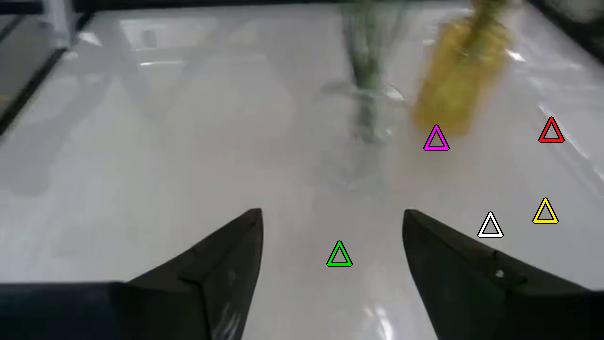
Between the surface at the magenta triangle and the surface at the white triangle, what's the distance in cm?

Just about 10 cm.

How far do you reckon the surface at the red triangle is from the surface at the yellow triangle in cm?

About 12 cm.

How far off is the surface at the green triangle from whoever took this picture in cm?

Around 24 cm.

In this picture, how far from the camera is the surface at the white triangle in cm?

That's 25 cm.

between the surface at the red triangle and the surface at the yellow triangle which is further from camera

That's the surface at the red triangle.

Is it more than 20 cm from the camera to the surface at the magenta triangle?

yes

